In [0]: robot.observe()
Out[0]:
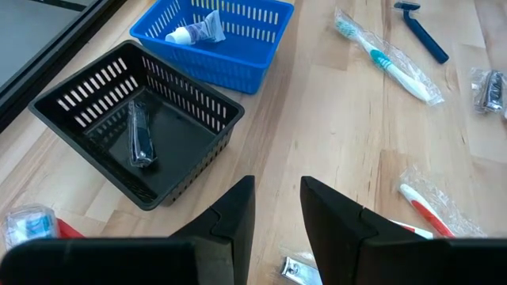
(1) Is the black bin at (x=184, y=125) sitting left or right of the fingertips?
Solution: left
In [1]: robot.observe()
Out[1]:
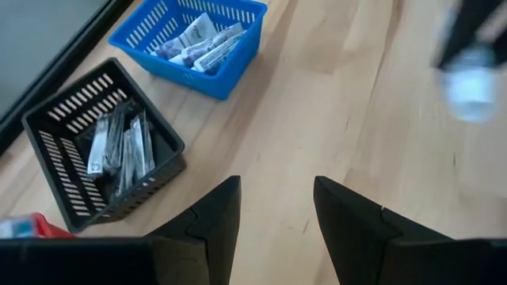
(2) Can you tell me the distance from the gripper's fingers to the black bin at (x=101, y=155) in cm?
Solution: 24.1 centimetres
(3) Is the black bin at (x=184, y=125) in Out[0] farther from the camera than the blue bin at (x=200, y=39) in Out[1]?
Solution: nope
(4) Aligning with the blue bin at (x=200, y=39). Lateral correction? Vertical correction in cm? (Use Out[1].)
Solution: left 8.2 centimetres and up 7.1 centimetres
